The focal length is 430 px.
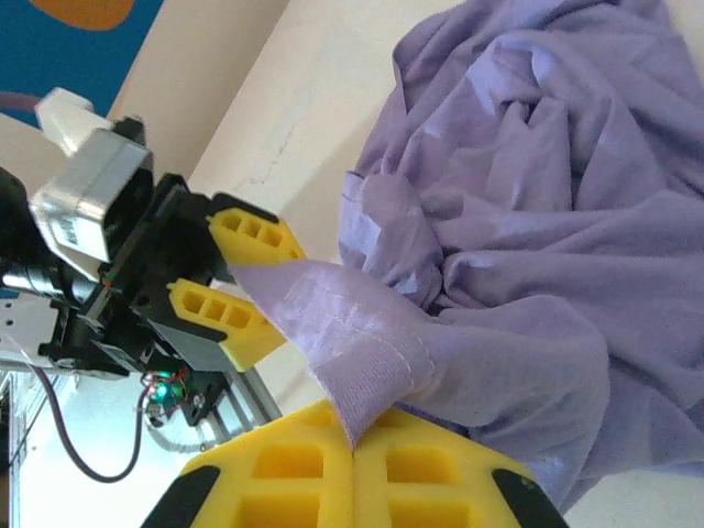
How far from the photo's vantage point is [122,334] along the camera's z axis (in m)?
0.225

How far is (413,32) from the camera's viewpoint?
390mm

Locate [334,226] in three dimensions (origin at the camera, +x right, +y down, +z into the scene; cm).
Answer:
(-1.5, -3.7, 42.4)

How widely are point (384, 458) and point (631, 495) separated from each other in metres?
0.219

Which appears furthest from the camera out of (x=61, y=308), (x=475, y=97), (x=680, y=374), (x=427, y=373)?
(x=61, y=308)

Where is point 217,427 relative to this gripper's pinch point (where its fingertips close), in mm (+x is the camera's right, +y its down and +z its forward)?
(-142, 140, 363)

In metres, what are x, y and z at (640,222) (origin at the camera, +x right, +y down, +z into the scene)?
(0.131, -0.019, 0.193)

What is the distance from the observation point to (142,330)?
23.2 cm

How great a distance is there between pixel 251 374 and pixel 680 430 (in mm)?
361

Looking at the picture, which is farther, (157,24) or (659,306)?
(157,24)

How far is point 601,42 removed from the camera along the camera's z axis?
0.837ft

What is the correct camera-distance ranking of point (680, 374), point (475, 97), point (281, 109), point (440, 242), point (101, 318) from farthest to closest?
point (281, 109) > point (475, 97) > point (440, 242) > point (101, 318) > point (680, 374)

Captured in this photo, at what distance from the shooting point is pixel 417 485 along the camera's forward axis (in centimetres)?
6.0

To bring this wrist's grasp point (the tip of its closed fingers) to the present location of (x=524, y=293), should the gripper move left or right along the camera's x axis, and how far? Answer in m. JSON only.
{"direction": "right", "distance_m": 0.086}

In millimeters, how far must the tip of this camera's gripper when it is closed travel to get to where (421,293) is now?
154

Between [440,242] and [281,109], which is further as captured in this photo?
[281,109]

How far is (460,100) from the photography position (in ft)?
1.060

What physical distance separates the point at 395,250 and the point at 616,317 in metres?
0.113

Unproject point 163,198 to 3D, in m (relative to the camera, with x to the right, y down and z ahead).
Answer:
(-0.104, -0.037, 0.240)

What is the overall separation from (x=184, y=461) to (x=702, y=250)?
0.498 meters

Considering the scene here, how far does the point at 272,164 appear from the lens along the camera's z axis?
1.752 ft

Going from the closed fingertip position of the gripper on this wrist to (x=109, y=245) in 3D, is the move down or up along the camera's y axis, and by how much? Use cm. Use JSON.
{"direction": "up", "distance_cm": 4.2}

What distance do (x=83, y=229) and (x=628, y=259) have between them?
23.4 cm

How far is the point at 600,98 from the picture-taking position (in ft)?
0.706

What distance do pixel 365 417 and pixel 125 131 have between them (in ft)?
0.546

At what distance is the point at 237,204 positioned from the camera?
24.4cm

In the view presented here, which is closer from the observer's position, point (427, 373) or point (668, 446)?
point (427, 373)
